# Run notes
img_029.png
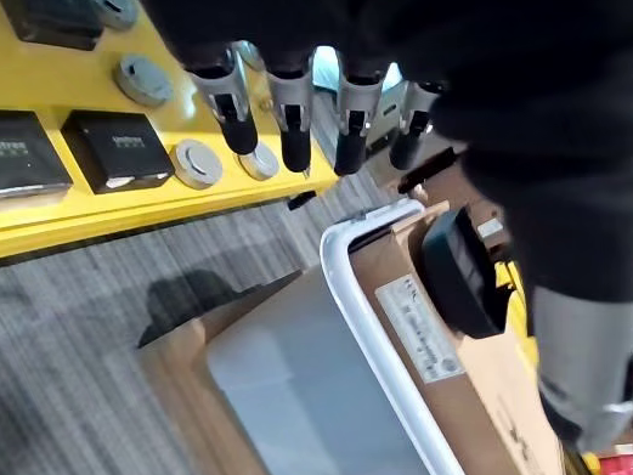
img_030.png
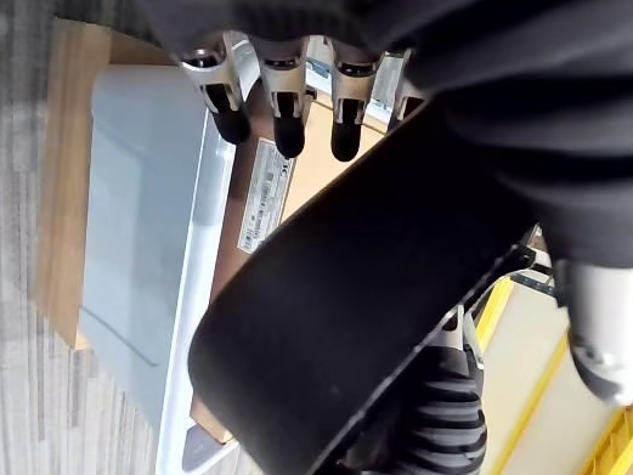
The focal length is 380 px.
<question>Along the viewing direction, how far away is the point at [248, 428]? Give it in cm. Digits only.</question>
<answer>11.8</answer>
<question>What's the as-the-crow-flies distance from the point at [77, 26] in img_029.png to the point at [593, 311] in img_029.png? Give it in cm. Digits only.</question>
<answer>70.8</answer>
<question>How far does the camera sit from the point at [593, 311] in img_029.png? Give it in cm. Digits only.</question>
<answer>12.1</answer>
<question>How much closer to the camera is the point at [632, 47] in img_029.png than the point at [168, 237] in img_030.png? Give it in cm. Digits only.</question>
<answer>37.4</answer>
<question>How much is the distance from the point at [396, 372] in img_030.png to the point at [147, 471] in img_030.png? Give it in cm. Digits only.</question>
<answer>133.9</answer>
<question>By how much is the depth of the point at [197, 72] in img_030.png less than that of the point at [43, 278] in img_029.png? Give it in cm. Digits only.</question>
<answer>49.4</answer>
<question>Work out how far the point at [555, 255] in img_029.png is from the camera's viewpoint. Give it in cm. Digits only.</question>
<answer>11.2</answer>
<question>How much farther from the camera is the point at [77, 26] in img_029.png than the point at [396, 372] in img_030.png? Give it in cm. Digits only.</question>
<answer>46.5</answer>
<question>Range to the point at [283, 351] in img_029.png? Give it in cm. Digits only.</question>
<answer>45.2</answer>
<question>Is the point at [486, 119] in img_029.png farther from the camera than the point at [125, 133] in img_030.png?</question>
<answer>No.</answer>
